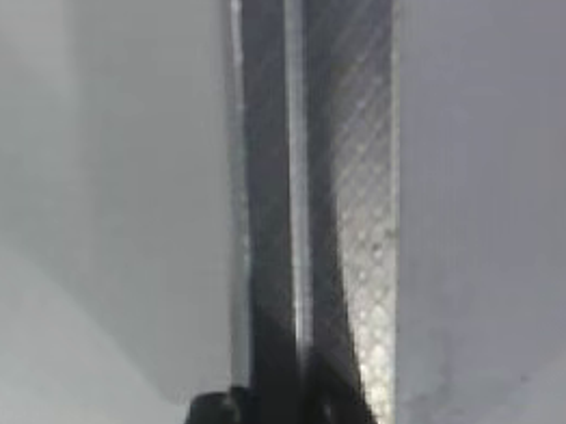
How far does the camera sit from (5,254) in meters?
0.138

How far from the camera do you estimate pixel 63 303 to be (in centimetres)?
14.0

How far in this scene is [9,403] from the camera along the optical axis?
0.479ft

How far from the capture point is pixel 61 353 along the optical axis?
14.3cm

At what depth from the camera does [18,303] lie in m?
0.140

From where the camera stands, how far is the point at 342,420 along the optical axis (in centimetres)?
10.8

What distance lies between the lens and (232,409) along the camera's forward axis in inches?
4.37
